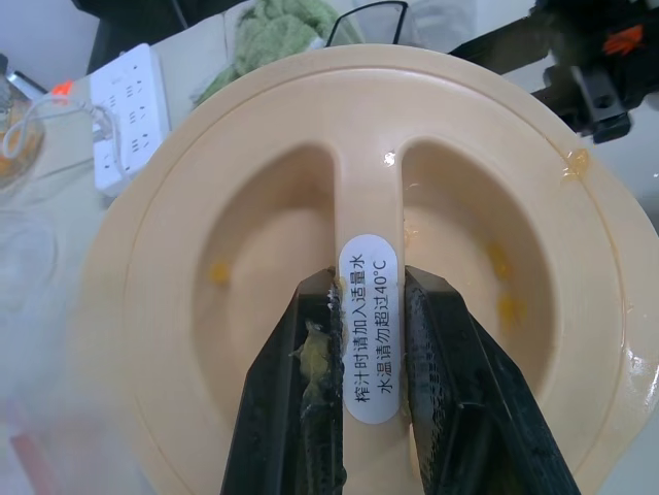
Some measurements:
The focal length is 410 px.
**I'm trying to figure out if the point at column 217, row 37 or the point at column 203, row 303 is closer to the camera. Which?**
point at column 203, row 303

**What's the distance to the point at column 15, row 272 from the camera position in cm? Leave out the unit.**
42.6

**How far is the point at column 81, row 353 from where the picture was taken in cm? Leave out the unit.**
10.5

